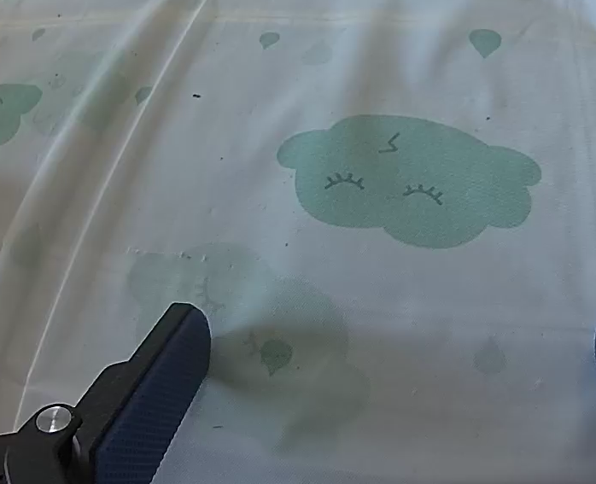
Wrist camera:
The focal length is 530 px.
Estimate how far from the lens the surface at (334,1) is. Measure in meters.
~0.185 m
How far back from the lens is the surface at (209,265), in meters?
~0.137 m
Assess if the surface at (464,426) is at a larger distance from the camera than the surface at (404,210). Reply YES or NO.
NO
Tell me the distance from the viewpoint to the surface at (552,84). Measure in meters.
~0.149 m
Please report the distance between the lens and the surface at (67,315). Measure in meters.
~0.136 m
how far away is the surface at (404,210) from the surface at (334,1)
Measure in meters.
~0.098 m
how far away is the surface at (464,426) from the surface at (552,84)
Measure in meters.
~0.111 m
